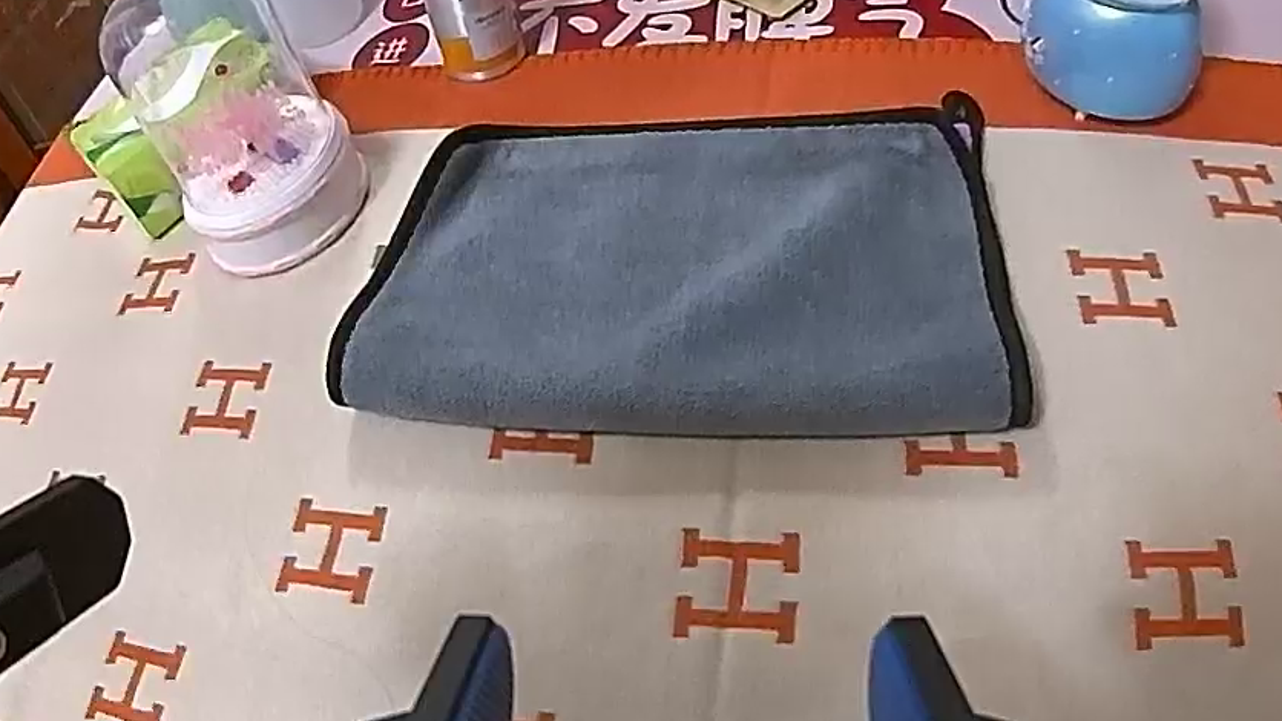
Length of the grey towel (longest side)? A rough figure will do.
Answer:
about 12 in
